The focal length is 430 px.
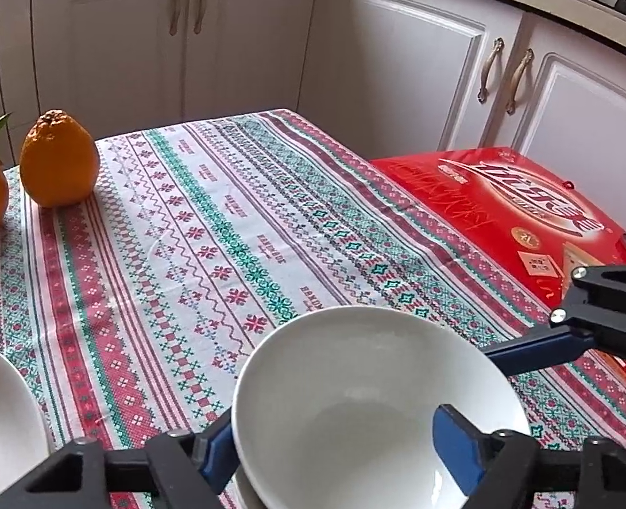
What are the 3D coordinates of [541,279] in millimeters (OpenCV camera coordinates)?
(237, 21, 403)

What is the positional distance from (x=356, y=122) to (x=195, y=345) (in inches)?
38.12

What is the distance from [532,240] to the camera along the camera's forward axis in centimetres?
45.6

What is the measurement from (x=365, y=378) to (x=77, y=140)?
331mm

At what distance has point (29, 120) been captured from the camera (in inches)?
32.14

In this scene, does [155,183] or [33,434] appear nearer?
[33,434]

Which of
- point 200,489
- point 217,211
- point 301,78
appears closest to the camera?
point 200,489

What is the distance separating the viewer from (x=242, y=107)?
3.891 feet

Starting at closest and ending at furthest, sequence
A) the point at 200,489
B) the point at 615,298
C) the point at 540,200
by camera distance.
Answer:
the point at 200,489 < the point at 615,298 < the point at 540,200

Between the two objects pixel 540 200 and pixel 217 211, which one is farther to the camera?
pixel 540 200

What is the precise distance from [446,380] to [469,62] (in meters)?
0.803

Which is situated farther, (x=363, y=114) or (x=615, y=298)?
(x=363, y=114)

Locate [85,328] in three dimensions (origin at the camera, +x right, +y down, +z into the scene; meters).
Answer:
(-0.158, 0.046, 0.264)

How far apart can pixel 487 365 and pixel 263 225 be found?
25.6cm

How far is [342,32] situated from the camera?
104.8 cm

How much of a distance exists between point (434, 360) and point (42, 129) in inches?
14.32

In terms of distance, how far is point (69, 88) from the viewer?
2.761ft

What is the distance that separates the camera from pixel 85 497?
61 millimetres

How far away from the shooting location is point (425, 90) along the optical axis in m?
0.900

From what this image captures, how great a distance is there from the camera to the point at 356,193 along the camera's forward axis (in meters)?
0.447

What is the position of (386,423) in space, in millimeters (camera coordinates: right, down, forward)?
(31, 72, 170)

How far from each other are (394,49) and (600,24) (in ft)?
1.677

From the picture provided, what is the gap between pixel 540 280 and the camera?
1.314ft
